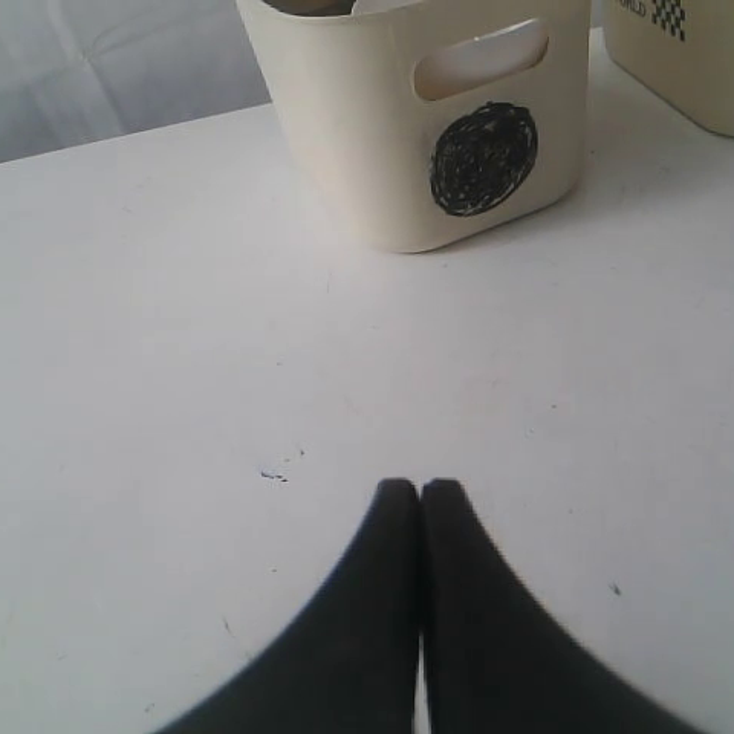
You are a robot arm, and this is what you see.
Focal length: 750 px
Not the length, the width: how wide is the black scribbled circle at column 483, row 156 in centimeters? Roughly is fine. Answer: 7cm
Roughly how far is the black scribbled circle at column 483, row 156 from the circle bin at column 422, row 172 in the actual scene in centimeters? Roughly is fine. Answer: 4cm
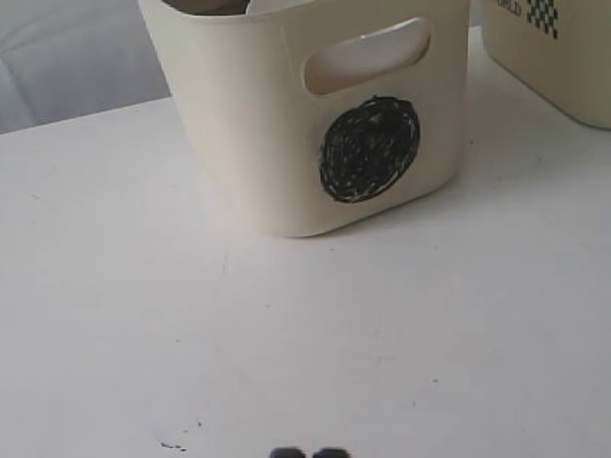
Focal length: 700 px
Roughly how far is the circle bin at column 316, row 149 from the black scribbled circle at column 369, row 149 in the actual scene in centimeters? Roughly is fine. Answer: 4cm
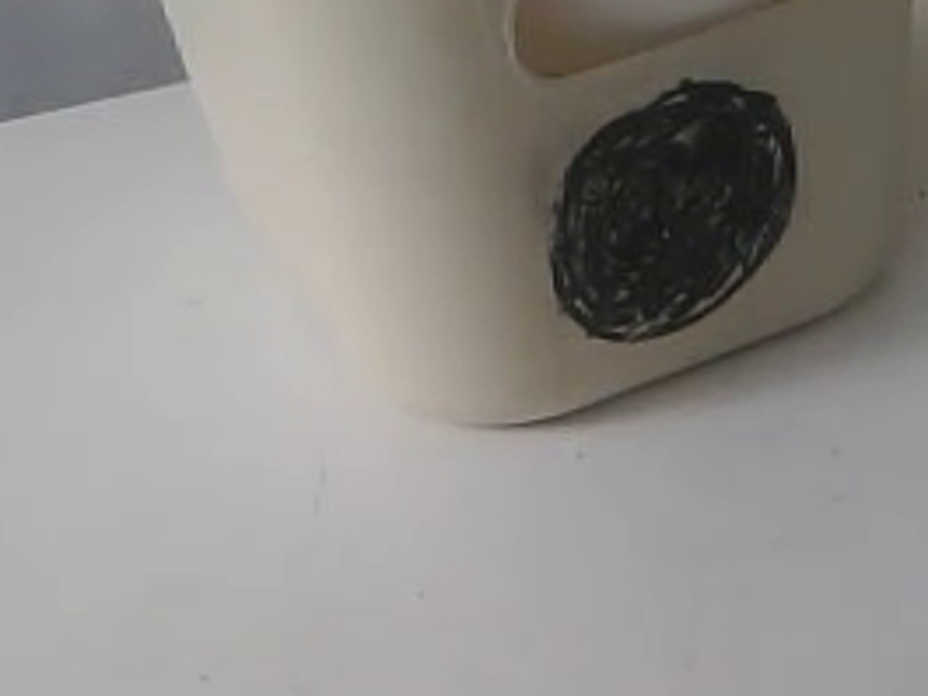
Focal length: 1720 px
Roughly how far is the circle bin at column 565, row 145 from the black scribbled circle at column 674, row 204 in the actual scene in centimeters? Roughly is fine. Answer: 4cm
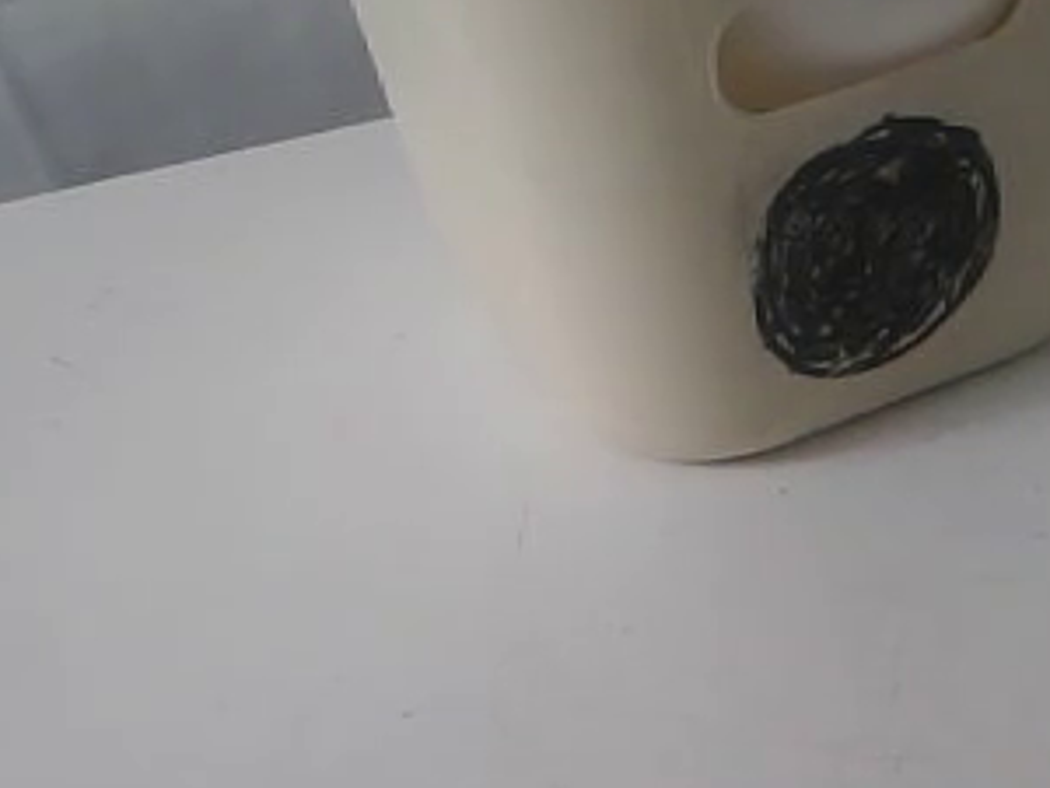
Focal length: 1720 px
Roughly how far is the circle bin at column 736, row 239 from the black scribbled circle at column 876, row 239 in the actual scene in centimeters? Roughly is fine. Answer: 4cm
